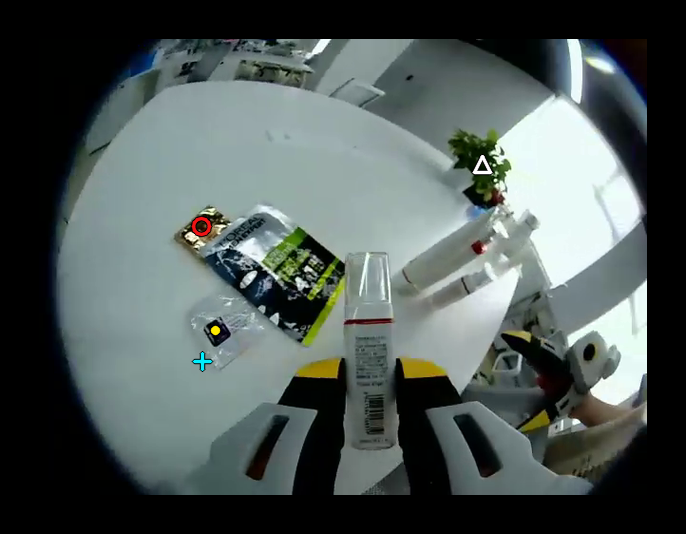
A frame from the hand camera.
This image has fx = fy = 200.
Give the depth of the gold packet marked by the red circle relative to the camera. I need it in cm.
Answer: 17.4 cm
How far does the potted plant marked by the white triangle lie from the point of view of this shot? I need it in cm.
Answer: 70.8 cm
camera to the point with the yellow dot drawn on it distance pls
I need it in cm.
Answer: 14.4 cm
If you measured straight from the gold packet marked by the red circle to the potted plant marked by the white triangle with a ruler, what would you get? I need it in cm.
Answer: 100.6 cm
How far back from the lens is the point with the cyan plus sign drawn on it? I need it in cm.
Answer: 12.3 cm
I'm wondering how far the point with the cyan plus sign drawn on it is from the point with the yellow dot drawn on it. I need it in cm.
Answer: 3.4 cm
